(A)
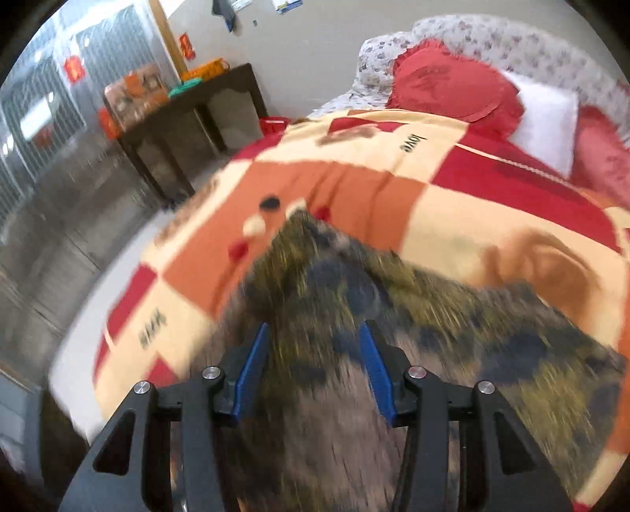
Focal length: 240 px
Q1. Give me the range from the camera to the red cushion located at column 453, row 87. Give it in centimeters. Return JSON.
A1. {"value_cm": 41.7}

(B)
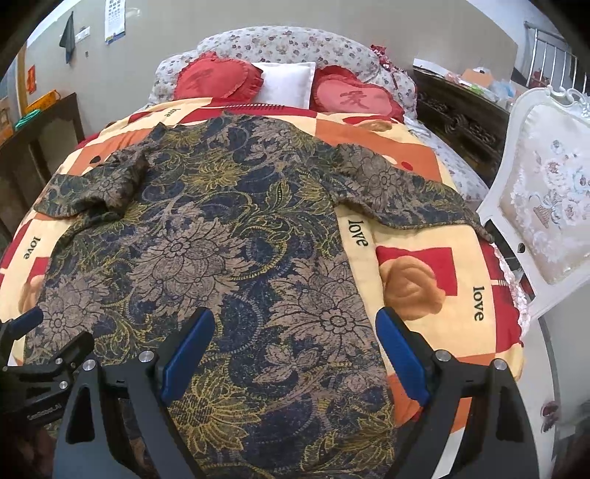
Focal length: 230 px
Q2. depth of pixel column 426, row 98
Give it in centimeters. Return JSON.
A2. {"value_cm": 97.2}

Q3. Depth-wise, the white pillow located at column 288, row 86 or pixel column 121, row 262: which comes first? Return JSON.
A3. {"value": "pixel column 121, row 262"}

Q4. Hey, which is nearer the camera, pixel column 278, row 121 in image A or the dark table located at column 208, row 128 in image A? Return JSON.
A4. {"value": "pixel column 278, row 121 in image A"}

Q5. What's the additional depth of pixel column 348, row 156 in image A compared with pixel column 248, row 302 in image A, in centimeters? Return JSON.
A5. {"value_cm": 8.5}

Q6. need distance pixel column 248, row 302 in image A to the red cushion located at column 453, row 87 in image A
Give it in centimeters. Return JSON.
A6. {"value_cm": 66.8}

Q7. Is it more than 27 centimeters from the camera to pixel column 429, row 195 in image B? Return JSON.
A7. {"value": true}

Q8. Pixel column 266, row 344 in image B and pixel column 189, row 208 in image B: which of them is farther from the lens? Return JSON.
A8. {"value": "pixel column 189, row 208 in image B"}

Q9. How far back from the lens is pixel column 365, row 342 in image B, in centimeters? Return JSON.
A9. {"value_cm": 19.4}

